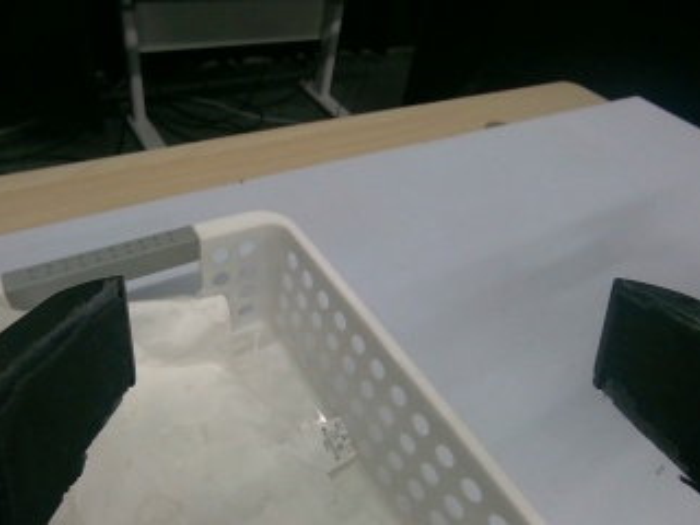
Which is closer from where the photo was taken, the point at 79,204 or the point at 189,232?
the point at 189,232

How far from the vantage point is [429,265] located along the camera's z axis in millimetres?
347

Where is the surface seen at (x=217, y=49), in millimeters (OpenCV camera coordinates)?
(-559, -898, 1962)

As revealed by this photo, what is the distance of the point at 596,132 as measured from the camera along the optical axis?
0.565 m

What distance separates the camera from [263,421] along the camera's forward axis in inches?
8.56

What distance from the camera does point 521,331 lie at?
31.8 centimetres

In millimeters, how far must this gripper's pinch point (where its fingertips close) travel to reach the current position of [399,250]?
242

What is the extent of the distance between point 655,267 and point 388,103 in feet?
5.793

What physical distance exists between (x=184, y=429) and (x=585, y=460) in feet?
0.682

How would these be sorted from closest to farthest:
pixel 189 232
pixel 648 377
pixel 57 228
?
pixel 648 377, pixel 189 232, pixel 57 228

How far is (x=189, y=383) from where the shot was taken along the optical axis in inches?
8.67

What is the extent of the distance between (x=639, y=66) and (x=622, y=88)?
46 mm

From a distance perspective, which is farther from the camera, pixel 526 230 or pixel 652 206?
pixel 652 206

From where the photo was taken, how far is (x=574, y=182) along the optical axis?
47.3cm

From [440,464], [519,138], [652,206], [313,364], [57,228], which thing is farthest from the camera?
[519,138]

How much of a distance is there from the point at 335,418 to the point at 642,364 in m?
0.175

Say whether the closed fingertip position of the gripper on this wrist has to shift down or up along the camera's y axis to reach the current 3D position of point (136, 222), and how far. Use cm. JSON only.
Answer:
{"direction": "up", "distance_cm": 3.6}

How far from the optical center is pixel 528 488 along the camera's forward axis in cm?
24.2

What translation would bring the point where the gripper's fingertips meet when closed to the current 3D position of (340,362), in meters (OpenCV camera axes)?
(-0.008, 0.039, 0.110)

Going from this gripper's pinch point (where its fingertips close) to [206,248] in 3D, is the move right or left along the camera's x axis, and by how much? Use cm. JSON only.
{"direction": "left", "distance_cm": 7.1}

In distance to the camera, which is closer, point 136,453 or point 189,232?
point 136,453

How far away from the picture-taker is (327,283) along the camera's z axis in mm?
217

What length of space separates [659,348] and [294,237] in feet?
0.568

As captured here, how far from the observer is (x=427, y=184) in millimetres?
422

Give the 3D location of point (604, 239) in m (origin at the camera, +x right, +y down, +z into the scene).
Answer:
(0.215, -0.019, 0.413)

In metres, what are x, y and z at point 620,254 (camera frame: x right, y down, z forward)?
(0.220, -0.006, 0.400)

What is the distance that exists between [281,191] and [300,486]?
0.236 meters
